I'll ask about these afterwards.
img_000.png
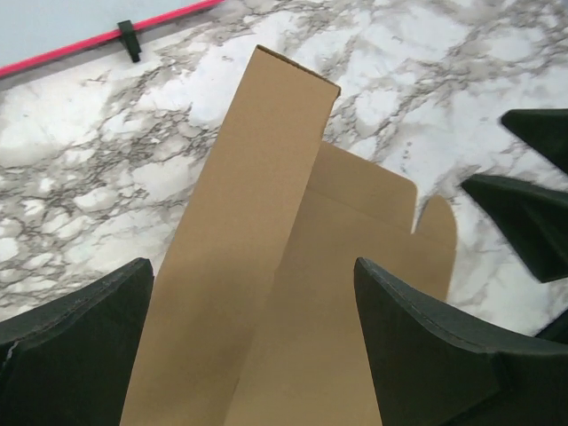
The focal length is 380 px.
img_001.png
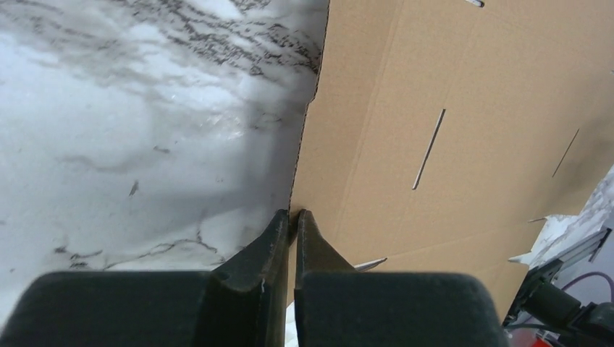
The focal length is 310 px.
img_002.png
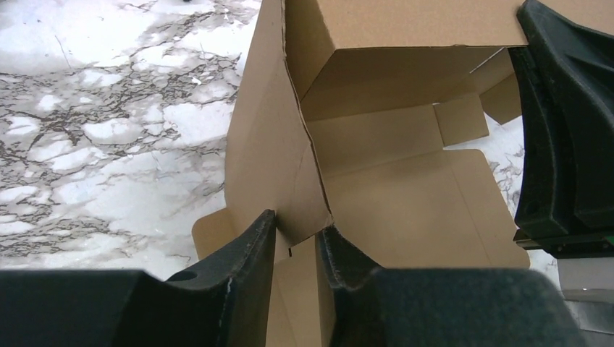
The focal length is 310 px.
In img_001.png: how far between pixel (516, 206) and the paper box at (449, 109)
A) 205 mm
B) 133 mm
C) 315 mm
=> A
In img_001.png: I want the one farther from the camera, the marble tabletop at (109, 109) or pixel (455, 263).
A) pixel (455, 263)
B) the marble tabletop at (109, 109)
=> A
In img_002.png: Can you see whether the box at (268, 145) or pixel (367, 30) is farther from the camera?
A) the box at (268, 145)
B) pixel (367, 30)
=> A
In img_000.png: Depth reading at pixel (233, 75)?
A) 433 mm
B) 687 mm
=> A
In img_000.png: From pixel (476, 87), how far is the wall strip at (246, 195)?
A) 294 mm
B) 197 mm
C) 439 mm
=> C
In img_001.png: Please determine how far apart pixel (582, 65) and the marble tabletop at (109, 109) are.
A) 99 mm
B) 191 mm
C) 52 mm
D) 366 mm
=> D
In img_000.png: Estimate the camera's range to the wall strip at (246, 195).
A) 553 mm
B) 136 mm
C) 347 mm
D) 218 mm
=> D
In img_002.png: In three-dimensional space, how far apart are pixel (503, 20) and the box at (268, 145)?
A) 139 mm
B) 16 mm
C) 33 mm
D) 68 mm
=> A
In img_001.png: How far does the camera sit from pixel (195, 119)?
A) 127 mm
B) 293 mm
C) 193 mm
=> A
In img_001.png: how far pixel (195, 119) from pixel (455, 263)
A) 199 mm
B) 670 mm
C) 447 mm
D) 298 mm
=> D
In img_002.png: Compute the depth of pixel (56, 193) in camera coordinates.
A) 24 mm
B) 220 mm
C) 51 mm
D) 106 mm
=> B
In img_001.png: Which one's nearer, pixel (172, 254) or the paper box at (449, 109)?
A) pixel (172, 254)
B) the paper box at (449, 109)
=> A
